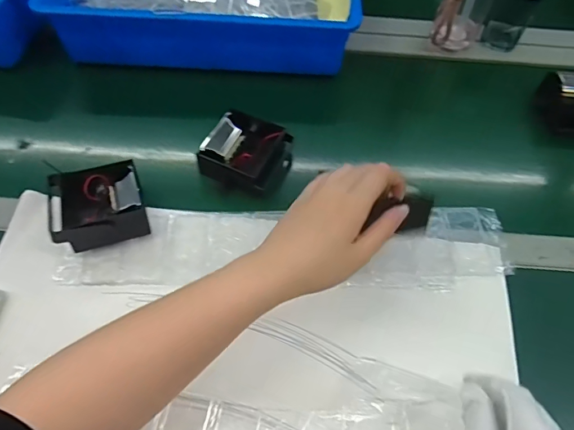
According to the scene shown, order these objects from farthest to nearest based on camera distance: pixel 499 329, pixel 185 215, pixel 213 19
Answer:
pixel 213 19
pixel 185 215
pixel 499 329

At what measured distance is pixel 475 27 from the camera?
26.49 inches

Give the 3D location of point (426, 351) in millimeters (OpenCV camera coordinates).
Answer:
(145, 142, 455)

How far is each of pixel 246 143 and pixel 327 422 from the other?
336 mm

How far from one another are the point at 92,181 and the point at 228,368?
257 millimetres

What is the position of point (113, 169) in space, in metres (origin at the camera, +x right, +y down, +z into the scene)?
(-0.198, -0.052, 0.500)

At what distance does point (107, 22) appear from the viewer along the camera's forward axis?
55.9cm

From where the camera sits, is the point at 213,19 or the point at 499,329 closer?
the point at 499,329

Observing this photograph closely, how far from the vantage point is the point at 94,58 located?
0.611 metres

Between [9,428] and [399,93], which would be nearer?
[9,428]

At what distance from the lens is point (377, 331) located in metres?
0.463

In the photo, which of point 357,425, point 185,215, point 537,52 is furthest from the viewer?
point 537,52

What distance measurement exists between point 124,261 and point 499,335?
0.400 m

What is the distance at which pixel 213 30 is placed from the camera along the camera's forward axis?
1.876 ft

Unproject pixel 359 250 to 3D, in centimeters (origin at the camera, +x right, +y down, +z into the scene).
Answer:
(5.7, 2.8, 34.2)

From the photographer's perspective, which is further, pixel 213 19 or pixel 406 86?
pixel 406 86

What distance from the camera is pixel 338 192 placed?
13.83 inches

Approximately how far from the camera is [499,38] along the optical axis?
69.7 cm

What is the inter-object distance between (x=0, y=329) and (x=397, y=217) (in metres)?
0.395

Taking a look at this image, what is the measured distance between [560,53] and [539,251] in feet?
1.368

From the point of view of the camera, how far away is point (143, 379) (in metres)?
0.295

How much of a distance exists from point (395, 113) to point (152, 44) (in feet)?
1.487

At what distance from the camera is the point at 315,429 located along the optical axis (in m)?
0.398
